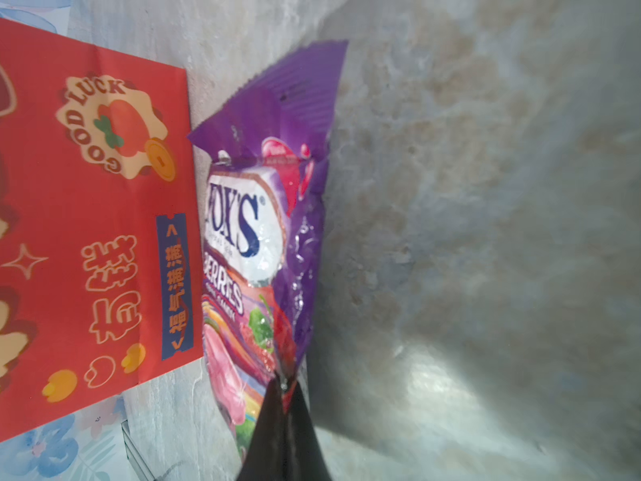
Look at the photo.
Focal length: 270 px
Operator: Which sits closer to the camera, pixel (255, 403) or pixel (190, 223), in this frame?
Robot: pixel (255, 403)
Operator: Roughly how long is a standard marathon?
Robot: A standard marathon is about 42.2 kilometres, or 26.2 miles, long.
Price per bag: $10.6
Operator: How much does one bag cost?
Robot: $10.6 per bag
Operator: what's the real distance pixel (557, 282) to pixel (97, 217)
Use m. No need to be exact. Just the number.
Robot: 0.19
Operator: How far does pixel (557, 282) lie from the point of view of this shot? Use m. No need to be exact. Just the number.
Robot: 0.08
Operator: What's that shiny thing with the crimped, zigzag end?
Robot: It's a purple packet of Fox's Berries sweets.
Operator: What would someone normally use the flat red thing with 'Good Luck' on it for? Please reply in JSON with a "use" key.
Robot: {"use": "giving money as a gift for good luck, such as at Lunar New Year"}
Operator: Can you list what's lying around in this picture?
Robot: There is a purple Fox's Berries packet, a red envelope with Chinese writing, and some blue floral-patterned material on a grey mottled surface.
